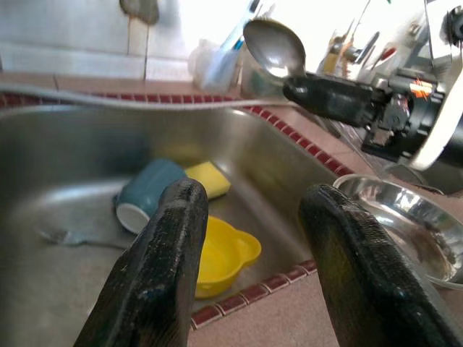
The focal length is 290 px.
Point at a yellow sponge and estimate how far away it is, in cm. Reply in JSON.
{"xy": [205, 173], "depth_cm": 51.7}
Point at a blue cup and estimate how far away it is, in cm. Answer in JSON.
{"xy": [137, 200], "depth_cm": 37.6}
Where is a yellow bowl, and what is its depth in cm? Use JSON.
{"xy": [230, 249], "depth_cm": 37.1}
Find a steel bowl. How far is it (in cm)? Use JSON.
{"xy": [423, 230], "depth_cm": 30.5}
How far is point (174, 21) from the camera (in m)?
0.455
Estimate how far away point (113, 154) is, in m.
0.428
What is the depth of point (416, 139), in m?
0.194
